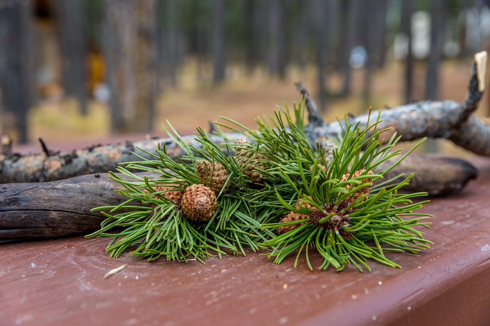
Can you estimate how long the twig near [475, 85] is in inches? Roughly 3.1 inches
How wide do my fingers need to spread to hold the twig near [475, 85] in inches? Roughly 0.7 inches
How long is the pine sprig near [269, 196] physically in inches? Roughly 10.3 inches
